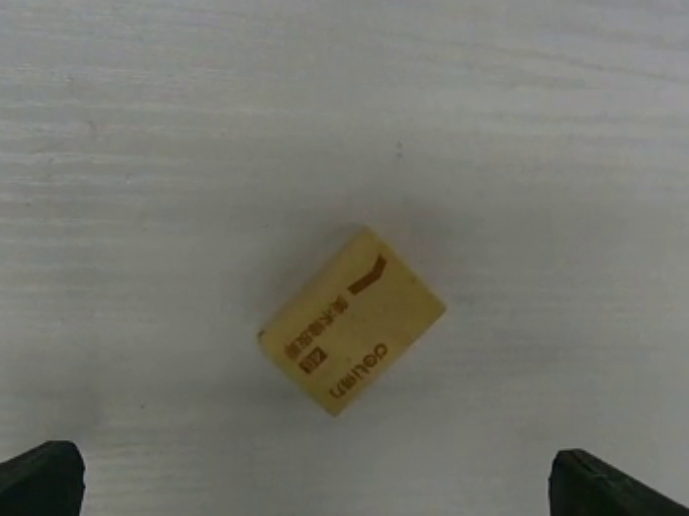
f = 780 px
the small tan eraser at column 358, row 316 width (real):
3 cm
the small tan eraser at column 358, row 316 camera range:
15 cm
